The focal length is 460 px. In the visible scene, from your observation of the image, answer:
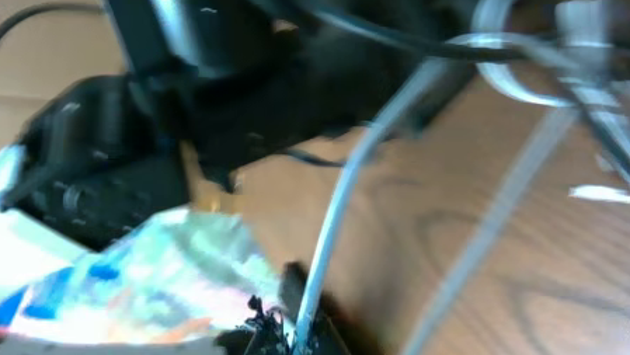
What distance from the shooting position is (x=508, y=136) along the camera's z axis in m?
0.346

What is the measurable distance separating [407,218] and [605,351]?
0.201 m

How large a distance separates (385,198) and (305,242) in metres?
0.207

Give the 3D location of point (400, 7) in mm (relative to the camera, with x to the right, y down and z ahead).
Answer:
(39, -79, 215)

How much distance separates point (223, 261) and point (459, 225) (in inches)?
29.37

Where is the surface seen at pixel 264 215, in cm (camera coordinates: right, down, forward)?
(-9.3, 6.9, 82.3)

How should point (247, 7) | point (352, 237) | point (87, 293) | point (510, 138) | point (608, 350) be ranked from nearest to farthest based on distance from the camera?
point (247, 7) → point (608, 350) → point (510, 138) → point (352, 237) → point (87, 293)

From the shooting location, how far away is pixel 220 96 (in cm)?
20.7

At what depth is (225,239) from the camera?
3.346 ft

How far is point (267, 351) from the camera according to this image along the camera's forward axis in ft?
0.261

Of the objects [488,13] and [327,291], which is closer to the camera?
[488,13]

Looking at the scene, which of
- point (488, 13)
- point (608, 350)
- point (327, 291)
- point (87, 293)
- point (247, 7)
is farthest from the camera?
point (87, 293)

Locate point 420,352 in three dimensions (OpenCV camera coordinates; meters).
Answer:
(0.096, 0.161, 0.419)

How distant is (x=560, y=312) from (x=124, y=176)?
0.277 m

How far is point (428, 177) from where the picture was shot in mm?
423

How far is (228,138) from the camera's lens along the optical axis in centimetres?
21.3

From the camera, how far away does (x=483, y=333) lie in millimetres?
355

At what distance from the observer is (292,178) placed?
2.342 ft

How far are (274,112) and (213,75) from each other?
0.037 meters

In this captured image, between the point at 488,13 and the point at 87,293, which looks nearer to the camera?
the point at 488,13

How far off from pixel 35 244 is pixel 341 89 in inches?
6.37

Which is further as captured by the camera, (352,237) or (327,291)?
(327,291)

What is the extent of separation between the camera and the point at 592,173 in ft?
0.944
